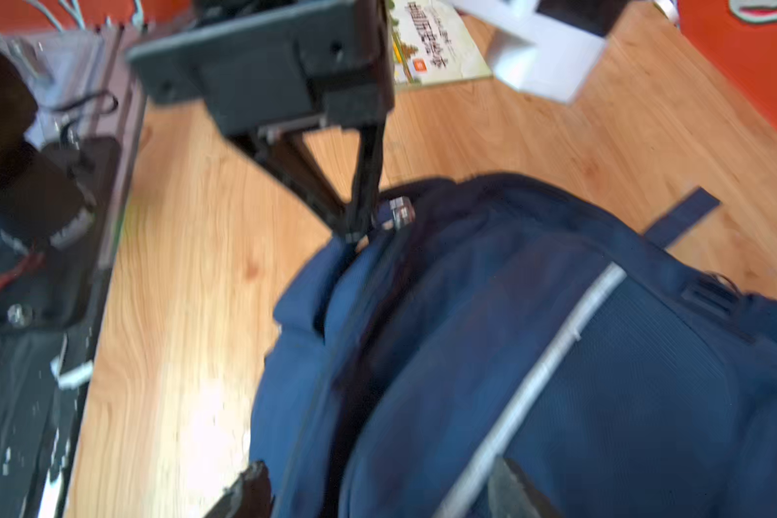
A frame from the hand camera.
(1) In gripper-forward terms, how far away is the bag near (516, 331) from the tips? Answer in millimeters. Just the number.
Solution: 105
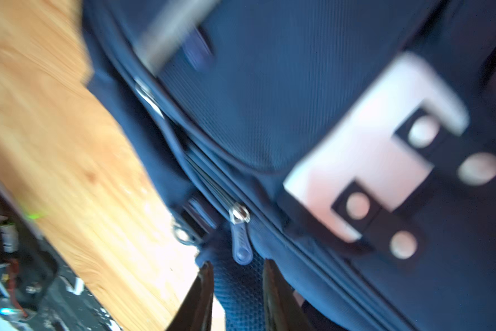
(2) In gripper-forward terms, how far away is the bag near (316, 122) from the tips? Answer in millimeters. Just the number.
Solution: 58
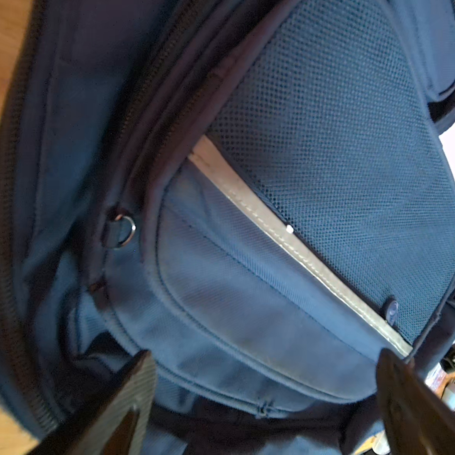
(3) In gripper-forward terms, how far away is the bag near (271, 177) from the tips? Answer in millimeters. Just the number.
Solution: 50
